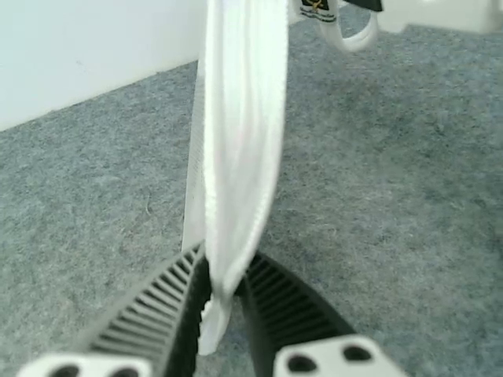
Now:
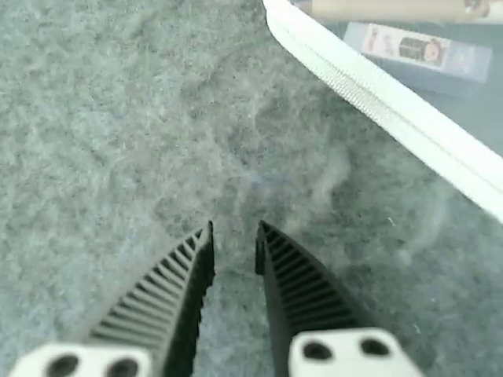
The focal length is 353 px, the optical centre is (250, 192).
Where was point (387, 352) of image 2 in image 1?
on the gripper
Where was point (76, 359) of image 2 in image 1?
on the gripper
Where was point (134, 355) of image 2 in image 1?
on the gripper
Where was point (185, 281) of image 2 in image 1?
on the gripper
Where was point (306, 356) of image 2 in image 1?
on the gripper
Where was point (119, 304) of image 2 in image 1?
on the gripper
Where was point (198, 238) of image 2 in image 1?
on the gripper
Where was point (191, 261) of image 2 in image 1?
on the gripper
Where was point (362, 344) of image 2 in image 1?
on the gripper
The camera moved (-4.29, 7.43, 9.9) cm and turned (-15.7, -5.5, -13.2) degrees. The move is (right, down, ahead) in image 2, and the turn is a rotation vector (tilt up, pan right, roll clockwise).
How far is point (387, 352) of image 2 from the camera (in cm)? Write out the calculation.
Match in image 1: it moves with the camera, so can't triangulate
Depth ≈ 7.5 cm
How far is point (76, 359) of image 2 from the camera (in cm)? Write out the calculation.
Match in image 1: it moves with the camera, so can't triangulate
Depth ≈ 7.1 cm
